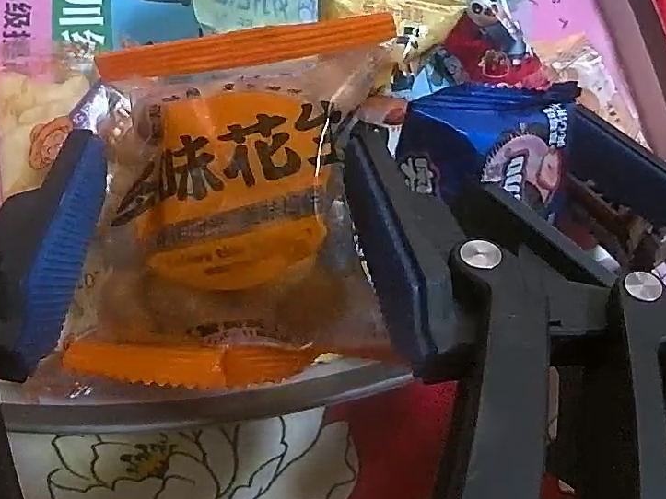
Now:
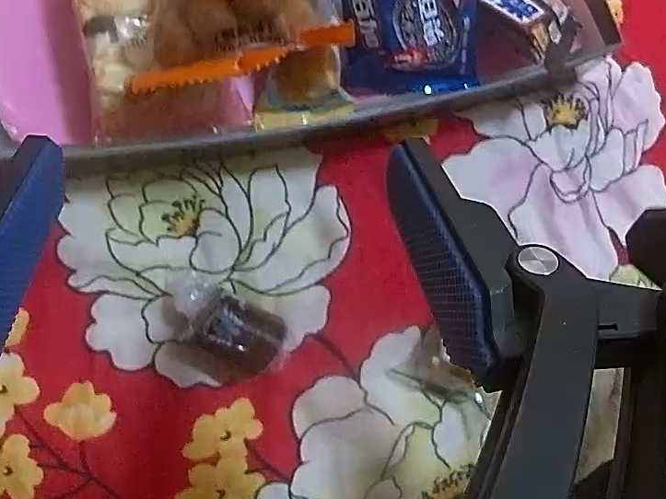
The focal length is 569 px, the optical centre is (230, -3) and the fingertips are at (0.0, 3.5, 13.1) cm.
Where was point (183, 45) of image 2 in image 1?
[140, 327]
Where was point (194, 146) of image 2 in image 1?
[163, 403]
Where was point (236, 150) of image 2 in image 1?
[220, 405]
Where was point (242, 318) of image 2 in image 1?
out of view
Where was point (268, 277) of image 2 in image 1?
out of view
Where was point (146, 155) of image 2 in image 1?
[98, 410]
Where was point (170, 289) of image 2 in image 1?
out of view
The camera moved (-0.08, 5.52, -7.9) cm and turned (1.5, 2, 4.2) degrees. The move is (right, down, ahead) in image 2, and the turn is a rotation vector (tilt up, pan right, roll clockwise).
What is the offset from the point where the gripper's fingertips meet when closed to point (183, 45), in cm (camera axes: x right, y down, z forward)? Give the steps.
In image 1: (140, 327)
Lens distortion: too large to triangulate
Depth ≈ 17.7 cm
Right of the camera = (x − centre x) × depth / focal length = (183 − 230) × 17.7 / 569 = -1.5 cm
Down from the camera = (y − centre y) × depth / focal length = (45 − (-3)) × 17.7 / 569 = 1.5 cm
From the fingertips = (right, down, depth) − fingertips = (-1.5, 1.5, 17.7) − (0.0, 3.5, 13.1) = (-1.5, -2.0, 4.6) cm
Between the fingers? no
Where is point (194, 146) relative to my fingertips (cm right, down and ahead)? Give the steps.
In image 1: (163, 403)
Lens distortion: too large to triangulate
Depth ≈ 18.1 cm
Right of the camera ≈ -1.2 cm
Down from the camera ≈ 4.9 cm
From the fingertips = (right, down, depth) − fingertips = (-1.2, 4.9, 18.1) − (0.0, 3.5, 13.1) = (-1.2, 1.4, 5.0) cm
Between the fingers? no
